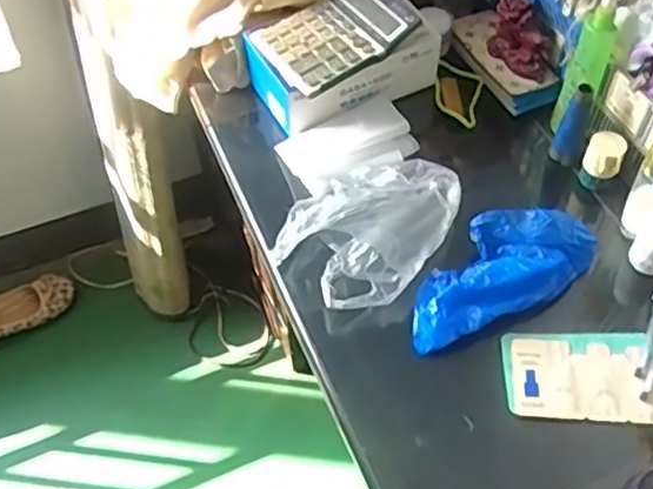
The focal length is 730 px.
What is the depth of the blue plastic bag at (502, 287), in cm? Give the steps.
Endpoints: (412, 317), (594, 235)
Actual span ≈ 22.0 cm
Apparent span = √((594 - 412)² + (317 - 235)²) = 200 px
Distance = focal length · actual span / apparent span = 730 · 22.0 / 200 = 80.3 cm
